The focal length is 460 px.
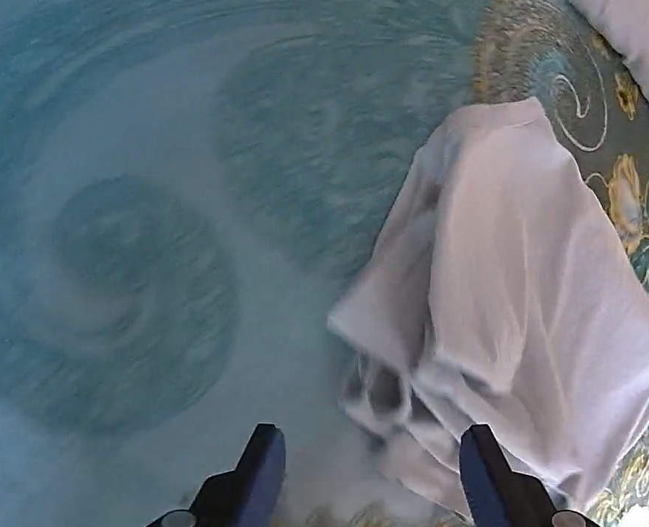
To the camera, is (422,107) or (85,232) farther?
(422,107)

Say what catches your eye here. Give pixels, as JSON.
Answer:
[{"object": "pale shirt", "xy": [517, 275]}]

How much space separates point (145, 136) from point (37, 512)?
17.0 cm

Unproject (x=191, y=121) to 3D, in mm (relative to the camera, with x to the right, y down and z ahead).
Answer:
(-56, -60, 179)

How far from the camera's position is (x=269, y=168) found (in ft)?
0.638

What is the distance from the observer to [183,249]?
181 millimetres

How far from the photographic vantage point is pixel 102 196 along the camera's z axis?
0.541ft

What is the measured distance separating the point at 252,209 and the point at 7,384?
0.129 m

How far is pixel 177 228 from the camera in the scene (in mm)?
179

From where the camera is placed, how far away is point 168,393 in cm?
18.1

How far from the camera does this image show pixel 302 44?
0.631 feet

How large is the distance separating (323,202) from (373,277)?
0.135 feet

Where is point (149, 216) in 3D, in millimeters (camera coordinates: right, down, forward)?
(-70, -20, 174)

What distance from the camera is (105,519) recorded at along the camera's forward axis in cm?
16.6

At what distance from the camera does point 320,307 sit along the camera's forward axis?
207mm

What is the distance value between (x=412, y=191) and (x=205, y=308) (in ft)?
0.360
